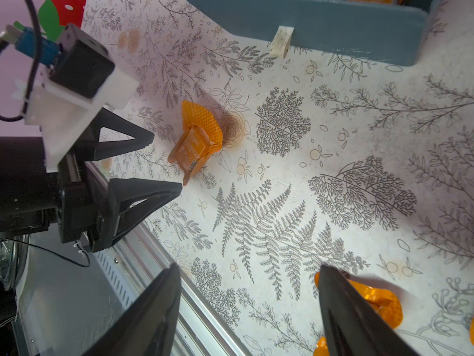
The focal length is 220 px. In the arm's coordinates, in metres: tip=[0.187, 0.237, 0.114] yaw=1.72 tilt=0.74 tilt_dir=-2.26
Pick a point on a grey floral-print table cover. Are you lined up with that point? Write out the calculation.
Grey floral-print table cover: at (372, 159)
Going straight down, the gripper lands at: (314, 229)
Error right in the image: about 0.046 m
Error up in the image: about 0.055 m
Image right, in the arm's axes = (cos(yaw), sin(yaw)) = (cos(1.72), sin(1.72)) = (-0.149, 0.989)
Image up, in the arm's axes = (-sin(yaw), cos(yaw)) = (-0.989, -0.149)
Move = error right * image right + error up * image up = 0.046 * (-0.149, 0.989) + 0.055 * (-0.989, -0.149) = (-0.061, 0.037) m
Goal = tip + move = (0.187, 0.237) + (-0.061, 0.037) = (0.126, 0.274) m
Length of the move = sqrt((-0.061)^2 + 0.037^2) = 0.071 m
Lined up (within 0.02 m)? 0.071 >= 0.02, so no
